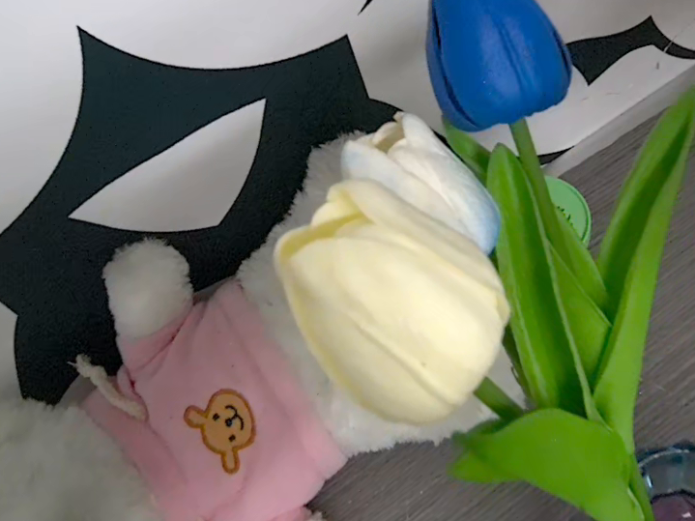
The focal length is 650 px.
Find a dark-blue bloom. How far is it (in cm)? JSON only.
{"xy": [500, 68], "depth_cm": 14.4}
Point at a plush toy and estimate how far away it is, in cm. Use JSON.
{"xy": [333, 358], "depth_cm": 11.4}
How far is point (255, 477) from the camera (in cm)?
34.2
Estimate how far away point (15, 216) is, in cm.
32.9
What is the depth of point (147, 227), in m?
0.373
